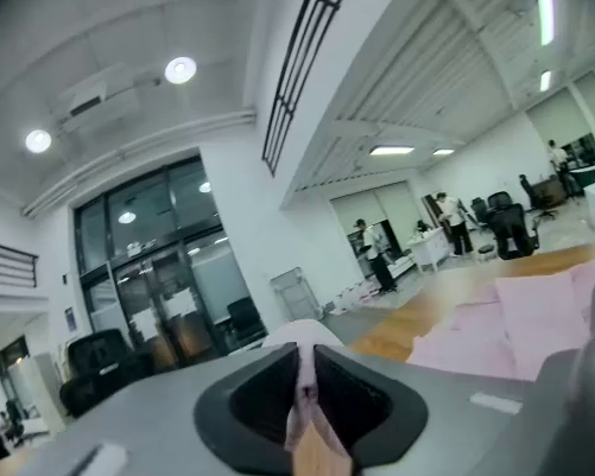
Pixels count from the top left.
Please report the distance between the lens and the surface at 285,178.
117.1 in
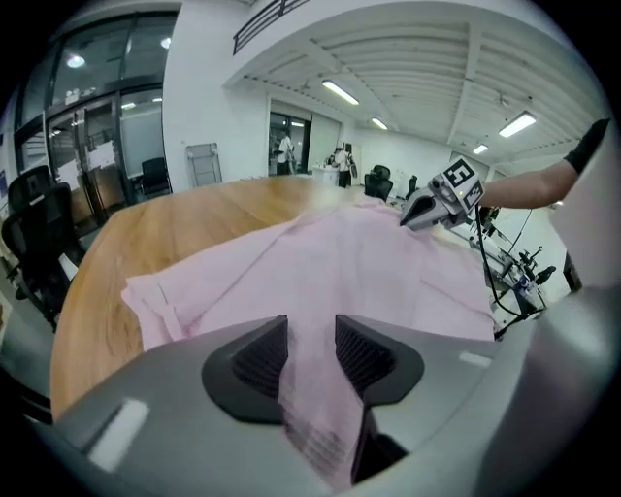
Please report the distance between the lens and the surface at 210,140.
90.9 in
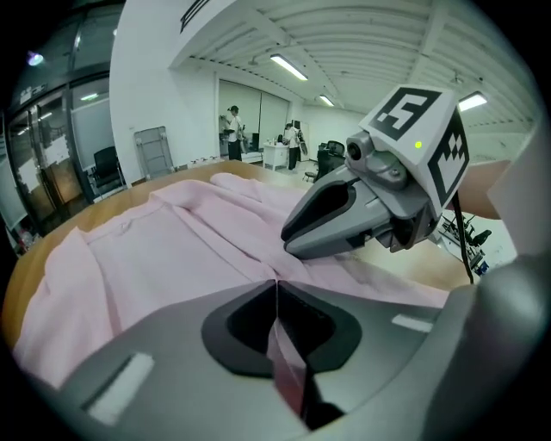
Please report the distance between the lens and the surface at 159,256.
5.2 in
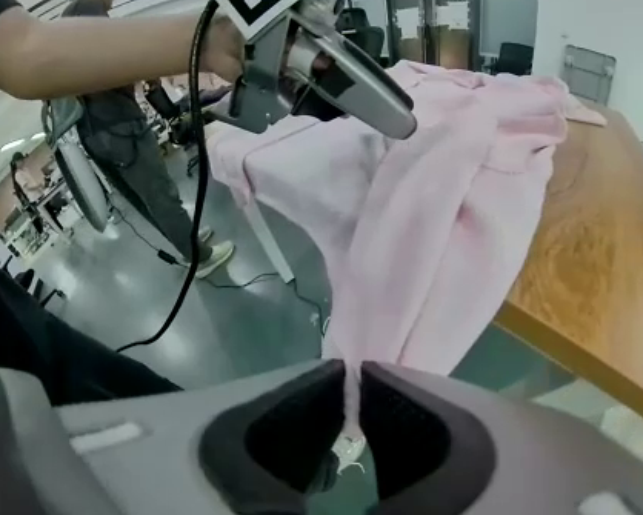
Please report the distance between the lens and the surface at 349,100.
6.2 in
